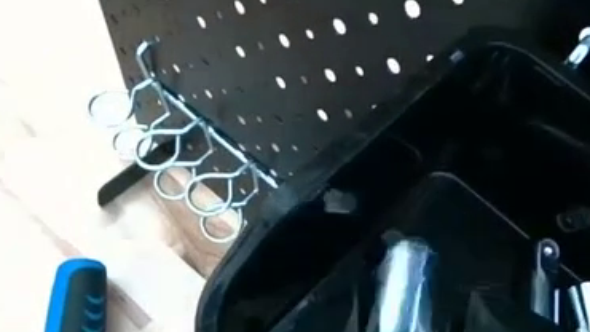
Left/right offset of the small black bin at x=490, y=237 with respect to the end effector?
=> right by 2.8 centimeters
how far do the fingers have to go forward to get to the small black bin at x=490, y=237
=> 5.7 centimeters
